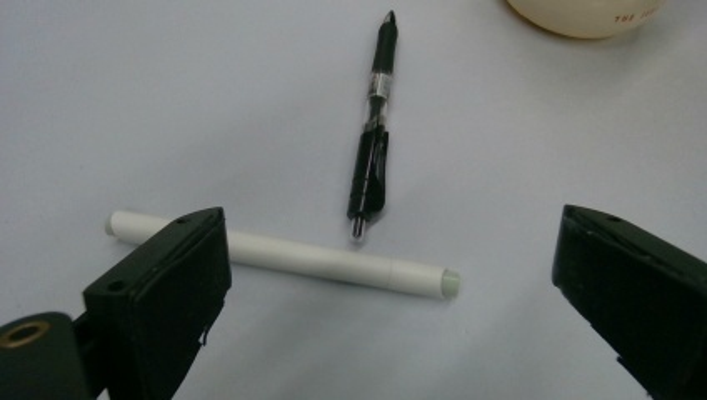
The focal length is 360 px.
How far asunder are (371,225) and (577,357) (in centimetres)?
9.9

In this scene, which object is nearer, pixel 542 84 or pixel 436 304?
pixel 436 304

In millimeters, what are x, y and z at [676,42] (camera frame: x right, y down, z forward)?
(205, -101, 229)

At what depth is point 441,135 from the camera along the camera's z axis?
0.621 ft

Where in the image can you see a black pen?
(372, 142)

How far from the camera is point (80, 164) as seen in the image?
17.4 centimetres

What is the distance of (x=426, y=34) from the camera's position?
22.3 centimetres

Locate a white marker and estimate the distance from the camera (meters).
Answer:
[284,255], 0.148 meters

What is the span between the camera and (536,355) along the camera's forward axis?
0.14 m

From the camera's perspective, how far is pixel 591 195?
0.18 metres

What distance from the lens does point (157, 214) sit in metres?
0.16

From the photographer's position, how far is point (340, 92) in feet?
0.65

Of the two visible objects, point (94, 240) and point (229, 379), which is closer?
point (229, 379)

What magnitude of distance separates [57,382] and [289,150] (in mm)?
142

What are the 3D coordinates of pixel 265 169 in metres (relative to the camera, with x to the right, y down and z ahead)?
(-0.043, -0.015, 0.176)

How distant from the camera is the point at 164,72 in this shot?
0.659ft

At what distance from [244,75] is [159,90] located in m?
0.05

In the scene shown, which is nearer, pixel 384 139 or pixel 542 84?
pixel 384 139

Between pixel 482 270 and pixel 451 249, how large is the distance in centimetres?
1.6
